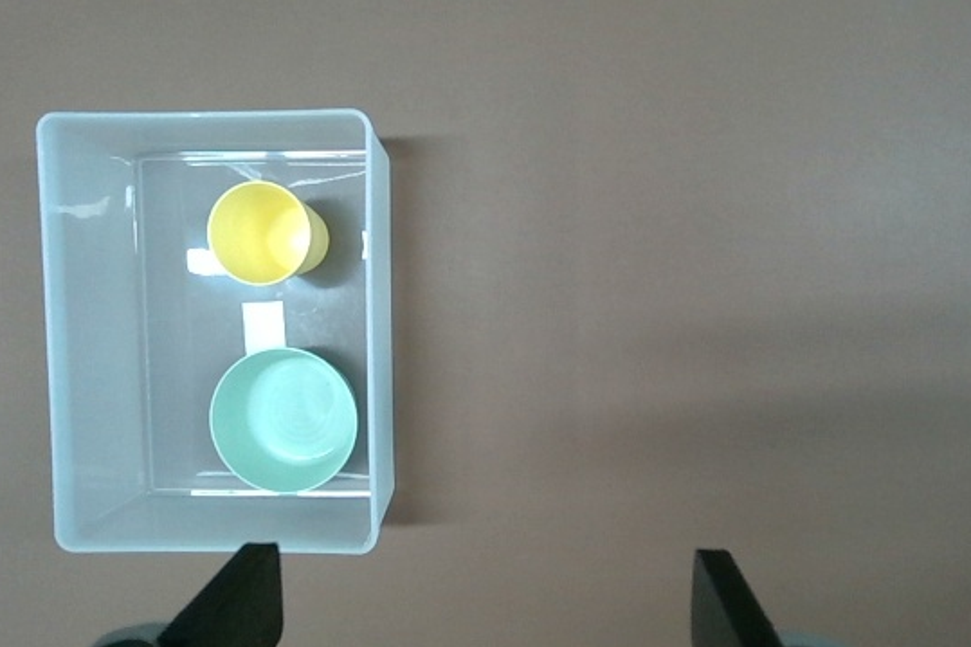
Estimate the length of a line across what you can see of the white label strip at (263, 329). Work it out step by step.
Actual size ≈ 4.1 cm
Edges: (261, 301), (265, 348)
Size in pixels = √((265 − 261)² + (348 − 301)²) = 47 px
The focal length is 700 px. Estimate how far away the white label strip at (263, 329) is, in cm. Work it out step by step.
Depth = focal length × actual size ÷ size in pixels = 700 × 4.1 ÷ 47 = 61.1 cm
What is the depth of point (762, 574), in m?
0.603
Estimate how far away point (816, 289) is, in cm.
59.0
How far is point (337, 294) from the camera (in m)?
0.601
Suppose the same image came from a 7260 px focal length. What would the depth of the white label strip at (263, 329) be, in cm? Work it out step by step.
Depth = focal length × actual size ÷ size in pixels = 7260 × 4.1 ÷ 47 = 633.3 cm
